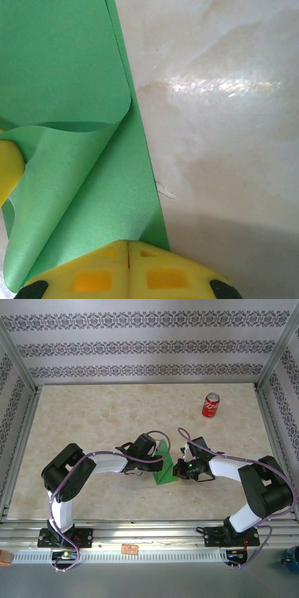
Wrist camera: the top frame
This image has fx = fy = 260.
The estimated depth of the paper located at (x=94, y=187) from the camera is 93 millimeters.
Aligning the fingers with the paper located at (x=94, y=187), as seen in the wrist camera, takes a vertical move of 22 millimeters up.
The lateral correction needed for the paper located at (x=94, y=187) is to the left.
